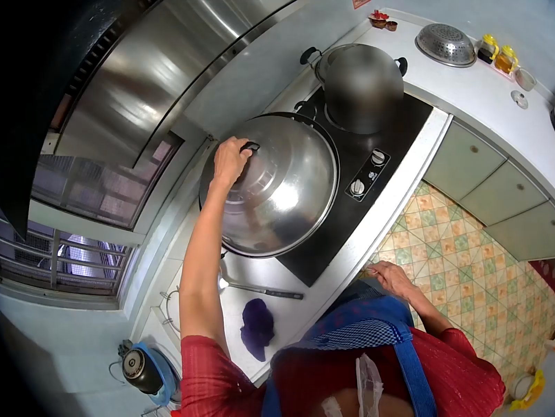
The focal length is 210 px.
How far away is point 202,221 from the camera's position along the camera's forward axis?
348 millimetres

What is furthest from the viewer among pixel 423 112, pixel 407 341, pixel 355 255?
pixel 423 112

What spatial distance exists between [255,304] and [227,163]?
18.74 inches

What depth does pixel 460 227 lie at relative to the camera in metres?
0.979

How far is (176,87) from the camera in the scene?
20.41 inches

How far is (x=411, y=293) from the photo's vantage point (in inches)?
15.45

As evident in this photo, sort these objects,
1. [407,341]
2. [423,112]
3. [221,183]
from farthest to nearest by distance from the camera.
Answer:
[423,112]
[221,183]
[407,341]

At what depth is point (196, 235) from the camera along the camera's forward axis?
338 mm

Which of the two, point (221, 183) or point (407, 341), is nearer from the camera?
point (407, 341)

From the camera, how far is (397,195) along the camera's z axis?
56.3 cm

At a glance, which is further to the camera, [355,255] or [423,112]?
[423,112]

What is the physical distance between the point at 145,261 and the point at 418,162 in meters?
1.085

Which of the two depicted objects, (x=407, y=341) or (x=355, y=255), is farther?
(x=355, y=255)

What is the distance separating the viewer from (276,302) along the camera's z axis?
65.0 cm

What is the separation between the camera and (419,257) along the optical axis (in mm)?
1084

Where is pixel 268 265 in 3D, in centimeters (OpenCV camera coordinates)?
(-3.4, 18.7, 69.6)

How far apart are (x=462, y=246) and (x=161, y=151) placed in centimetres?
172.2

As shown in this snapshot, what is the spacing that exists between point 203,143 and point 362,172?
548mm

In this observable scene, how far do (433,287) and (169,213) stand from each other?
4.807 ft

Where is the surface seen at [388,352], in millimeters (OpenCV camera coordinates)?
(129, 180, 191)

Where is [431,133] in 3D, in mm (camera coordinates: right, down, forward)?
(517, -262, 555)

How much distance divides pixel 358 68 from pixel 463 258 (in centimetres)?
126.5

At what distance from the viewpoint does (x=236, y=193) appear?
1.598 feet
